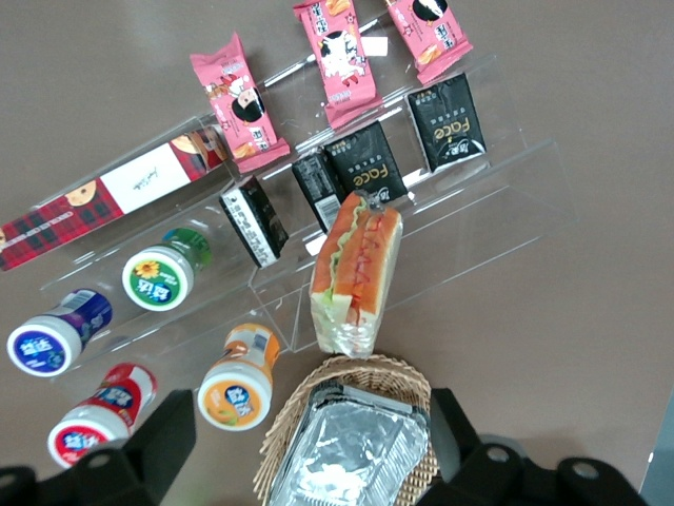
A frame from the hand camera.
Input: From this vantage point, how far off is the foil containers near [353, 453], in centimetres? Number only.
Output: 53.7
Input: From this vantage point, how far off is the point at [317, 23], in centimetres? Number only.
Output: 37.2
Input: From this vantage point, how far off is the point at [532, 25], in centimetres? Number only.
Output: 43.5
